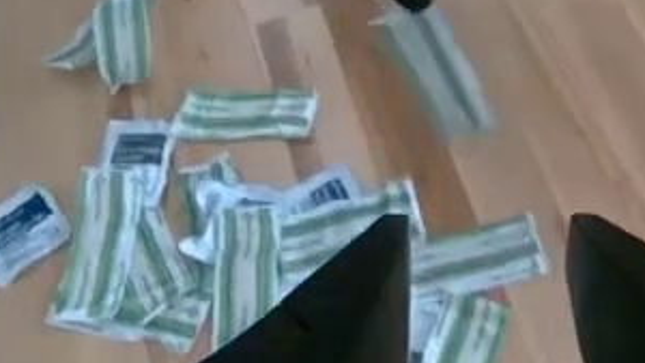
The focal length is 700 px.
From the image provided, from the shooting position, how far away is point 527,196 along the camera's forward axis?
0.374 m

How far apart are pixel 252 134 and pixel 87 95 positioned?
0.120 meters

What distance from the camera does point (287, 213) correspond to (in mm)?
401

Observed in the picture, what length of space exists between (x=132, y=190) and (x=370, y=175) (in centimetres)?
14.0

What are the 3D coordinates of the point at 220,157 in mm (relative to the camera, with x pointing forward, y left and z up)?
(429, 59, 15)

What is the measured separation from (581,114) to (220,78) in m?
0.227

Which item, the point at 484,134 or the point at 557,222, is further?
the point at 484,134

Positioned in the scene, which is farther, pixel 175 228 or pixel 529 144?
pixel 175 228

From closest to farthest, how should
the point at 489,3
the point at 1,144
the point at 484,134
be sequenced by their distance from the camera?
the point at 484,134 → the point at 489,3 → the point at 1,144

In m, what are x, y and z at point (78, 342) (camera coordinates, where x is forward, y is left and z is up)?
(0.404, 0.128, -0.085)

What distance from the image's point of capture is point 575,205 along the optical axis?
1.198 feet

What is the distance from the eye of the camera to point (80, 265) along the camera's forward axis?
16.42 inches

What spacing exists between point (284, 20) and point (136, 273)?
183 mm

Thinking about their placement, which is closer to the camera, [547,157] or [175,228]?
[547,157]

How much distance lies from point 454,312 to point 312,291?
0.290 metres

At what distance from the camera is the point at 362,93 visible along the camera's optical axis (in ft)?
1.399

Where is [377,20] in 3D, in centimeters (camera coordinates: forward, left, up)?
(44.7, -3.6, 10.5)

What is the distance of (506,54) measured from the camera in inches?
16.28

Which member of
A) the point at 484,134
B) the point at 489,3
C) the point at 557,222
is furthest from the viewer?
the point at 489,3

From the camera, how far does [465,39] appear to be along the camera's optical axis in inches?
16.74

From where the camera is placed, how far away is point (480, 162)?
38.9cm

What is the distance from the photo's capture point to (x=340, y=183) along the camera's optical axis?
404mm

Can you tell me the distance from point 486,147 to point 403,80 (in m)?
0.069
